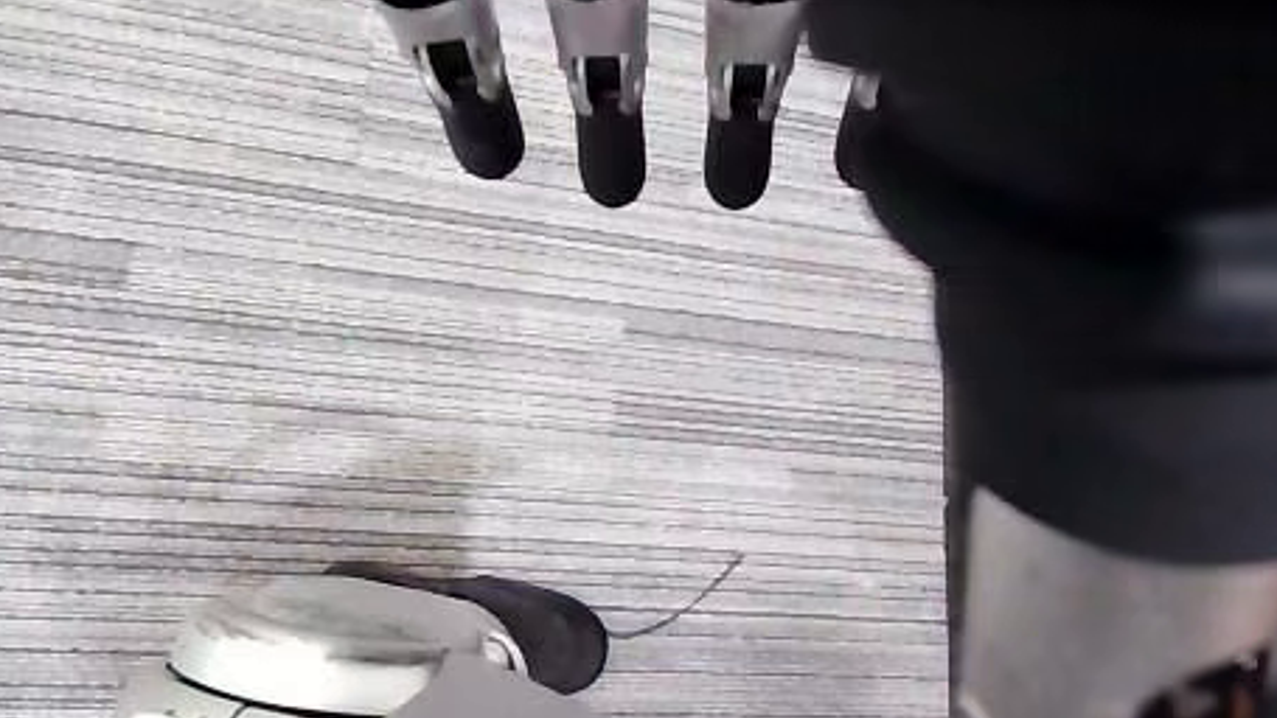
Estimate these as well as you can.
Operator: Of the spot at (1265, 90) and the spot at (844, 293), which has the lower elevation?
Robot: spot at (844, 293)
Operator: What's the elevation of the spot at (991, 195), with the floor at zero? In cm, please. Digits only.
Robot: 52.0
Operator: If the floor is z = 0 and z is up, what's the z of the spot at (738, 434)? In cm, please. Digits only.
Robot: 0.0
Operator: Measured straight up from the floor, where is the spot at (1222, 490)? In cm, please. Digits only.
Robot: 51.7
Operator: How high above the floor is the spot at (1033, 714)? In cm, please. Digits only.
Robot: 48.6
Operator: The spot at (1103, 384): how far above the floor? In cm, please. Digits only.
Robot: 51.9
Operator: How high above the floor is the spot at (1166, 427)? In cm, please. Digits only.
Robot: 51.9
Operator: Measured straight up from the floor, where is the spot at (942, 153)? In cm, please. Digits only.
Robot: 51.9
